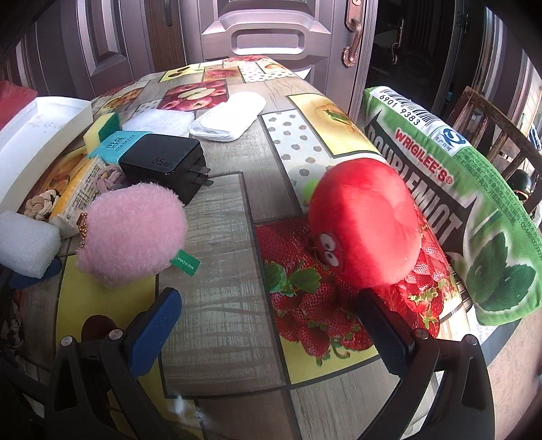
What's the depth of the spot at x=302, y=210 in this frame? 14.9 cm
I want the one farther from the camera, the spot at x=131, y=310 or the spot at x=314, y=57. the spot at x=314, y=57
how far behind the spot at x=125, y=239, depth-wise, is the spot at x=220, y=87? 22.1 cm
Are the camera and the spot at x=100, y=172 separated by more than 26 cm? no
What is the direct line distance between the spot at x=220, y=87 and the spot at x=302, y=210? 31.6 cm
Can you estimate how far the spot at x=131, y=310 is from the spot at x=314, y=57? 100.3 cm
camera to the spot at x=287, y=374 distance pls 8.7 cm
